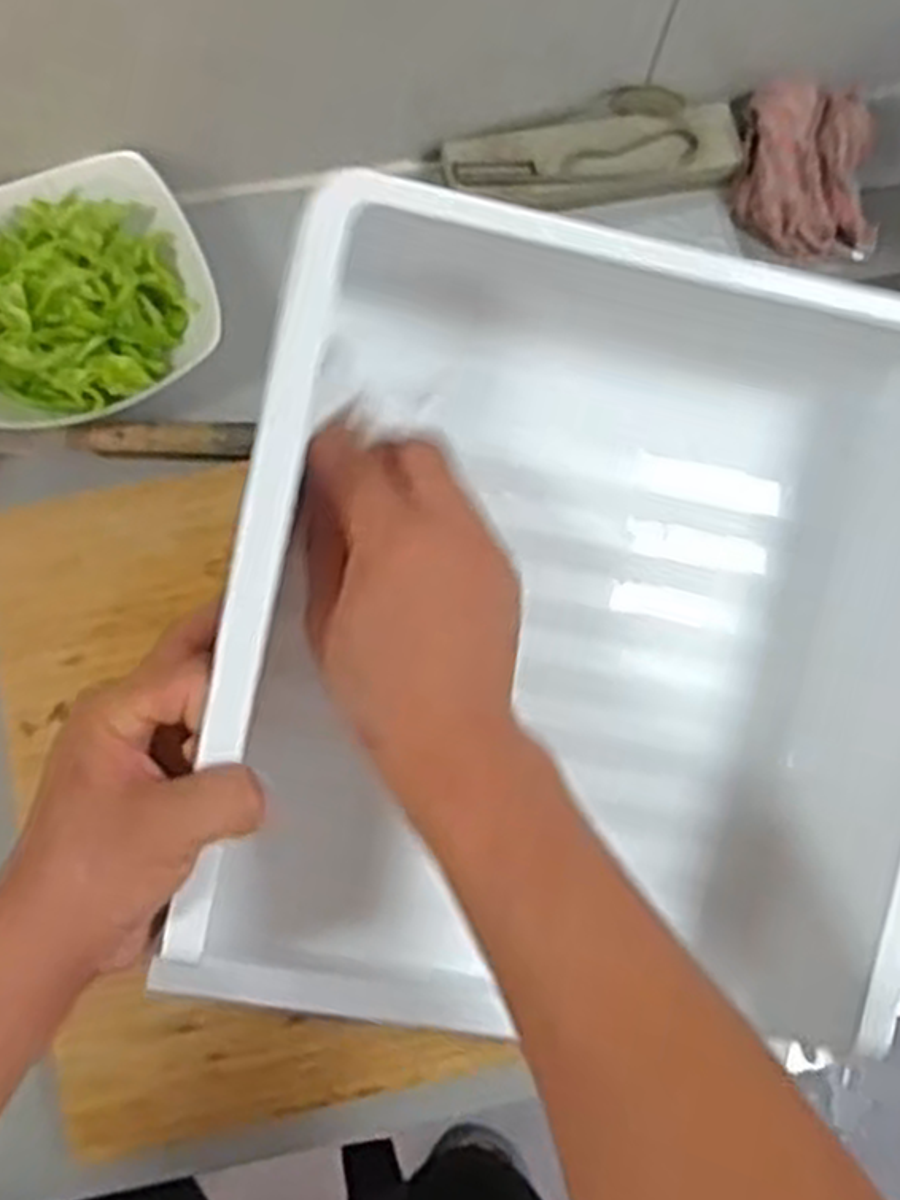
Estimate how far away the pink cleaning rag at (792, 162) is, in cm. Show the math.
Endpoints: (800, 79), (800, 265)
Physical size ≈ 12.4 cm
Apparent size = 265 − 79 = 186 px
Focal length ≈ 1250 px
Depth = focal length × physical size / apparent size = 1250 × 12.4 / 186 = 83.3 cm
